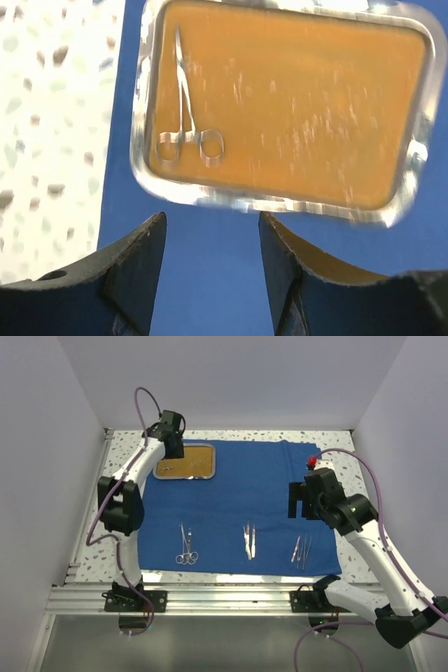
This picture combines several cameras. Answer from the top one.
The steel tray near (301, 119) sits 13.9 cm from the gripper's fingertips.
